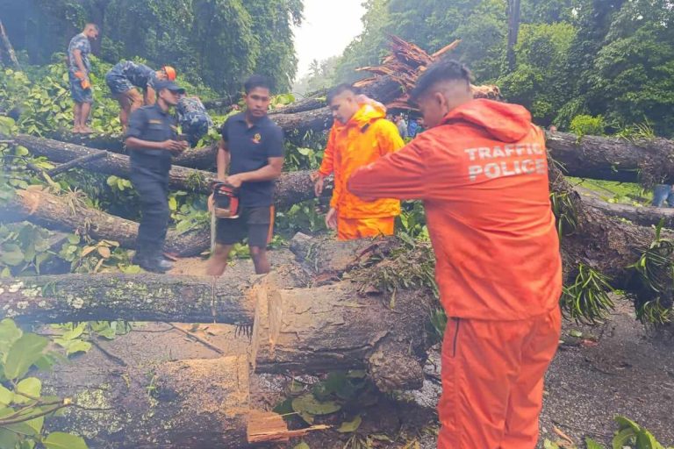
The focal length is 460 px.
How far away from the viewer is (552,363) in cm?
376

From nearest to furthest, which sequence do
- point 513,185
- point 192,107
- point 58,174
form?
point 513,185
point 58,174
point 192,107

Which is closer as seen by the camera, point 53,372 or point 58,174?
point 53,372

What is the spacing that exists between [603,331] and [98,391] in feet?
13.5

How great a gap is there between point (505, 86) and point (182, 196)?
20995mm

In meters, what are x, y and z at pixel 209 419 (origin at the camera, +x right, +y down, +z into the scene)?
(-0.67, 1.02, 2.40)

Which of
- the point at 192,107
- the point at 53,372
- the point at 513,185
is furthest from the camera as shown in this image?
the point at 192,107

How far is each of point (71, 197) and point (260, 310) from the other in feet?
11.4

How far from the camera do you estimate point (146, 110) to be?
4320 millimetres

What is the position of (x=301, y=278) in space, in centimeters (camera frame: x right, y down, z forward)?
(-25, 38, 322)

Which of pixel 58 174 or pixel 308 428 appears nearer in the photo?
pixel 308 428

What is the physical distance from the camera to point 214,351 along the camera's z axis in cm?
378

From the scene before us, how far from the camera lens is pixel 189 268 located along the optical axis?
17.3 feet

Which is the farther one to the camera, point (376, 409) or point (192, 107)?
point (192, 107)

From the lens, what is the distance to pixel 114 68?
6.71 m

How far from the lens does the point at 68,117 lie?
745 cm

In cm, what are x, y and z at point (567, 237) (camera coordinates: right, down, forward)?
(190, 11, 380)

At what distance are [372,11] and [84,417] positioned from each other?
179 ft

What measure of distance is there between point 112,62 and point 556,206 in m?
18.8

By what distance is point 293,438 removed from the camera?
2766 mm

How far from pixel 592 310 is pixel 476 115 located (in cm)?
246

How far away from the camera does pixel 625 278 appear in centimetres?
384

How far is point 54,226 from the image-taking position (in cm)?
480
